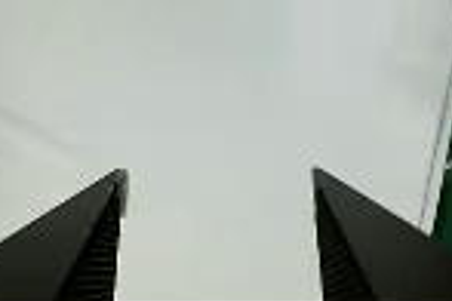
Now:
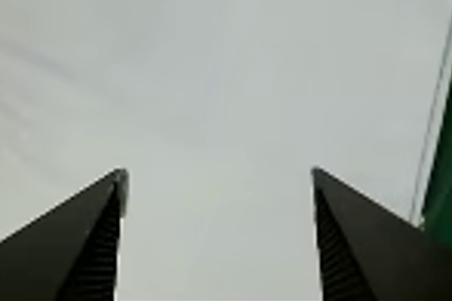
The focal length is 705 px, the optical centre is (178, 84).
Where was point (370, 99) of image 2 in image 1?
[360, 171]
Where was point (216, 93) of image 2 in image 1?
[194, 156]
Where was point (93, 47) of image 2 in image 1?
[61, 103]
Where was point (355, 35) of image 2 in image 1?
[342, 104]
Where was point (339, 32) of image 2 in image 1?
[325, 100]
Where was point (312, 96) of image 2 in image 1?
[297, 164]
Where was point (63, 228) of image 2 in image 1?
on the gripper
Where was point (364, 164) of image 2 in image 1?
hidden
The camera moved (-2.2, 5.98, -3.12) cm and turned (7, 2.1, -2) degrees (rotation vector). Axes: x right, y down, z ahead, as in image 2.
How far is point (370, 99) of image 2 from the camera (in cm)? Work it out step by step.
In image 1: (360, 171)
Lens distortion: small
Corrected for the turn = (360, 171) rotated by (-7, -2.1, 2) degrees = (332, 265)
Parallax in y = 265 - 99 = 166 px
Pixels from centre = 265 - 84 = 181 px
Depth = (focal length * move down - pixels from centre * move ahead) / parallax = (705 * 5.98 - 181 * (-3.12)) / 166 = (4215.9 - (-564.72)) / 166 = 4780.62 / 166 = 28.8 cm
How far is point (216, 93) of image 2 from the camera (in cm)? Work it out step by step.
In image 1: (194, 156)
Lens distortion: small
Corrected for the turn = (194, 156) rotated by (-7, -2.1, 2) degrees = (164, 245)
Parallax in y = 245 - 93 = 152 px
Pixels from centre = 245 - 84 = 161 px
Depth = (focal length * move down - pixels from centre * move ahead) / parallax = (705 * 5.98 - 161 * (-3.12)) / 152 = (4215.9 - (-502.32)) / 152 = 4718.22 / 152 = 31.0 cm
